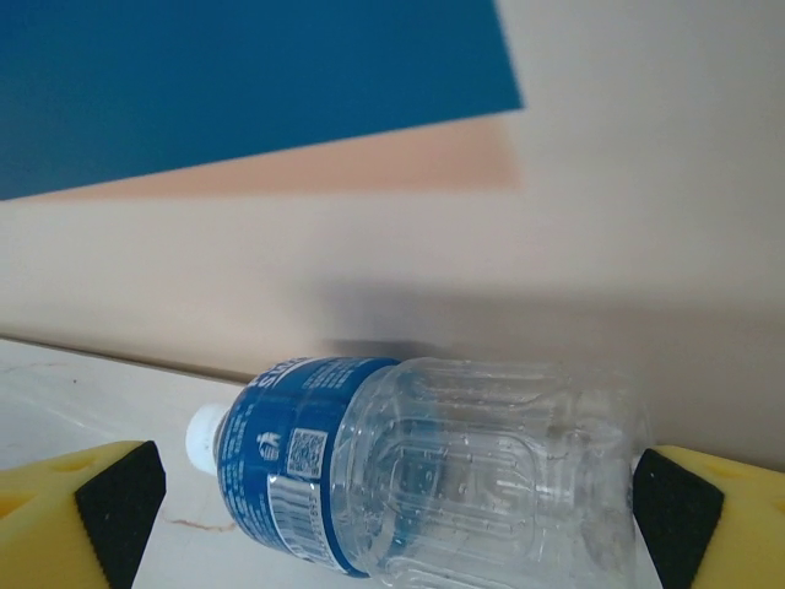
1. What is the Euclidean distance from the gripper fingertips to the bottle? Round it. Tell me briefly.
It measures 2 inches.
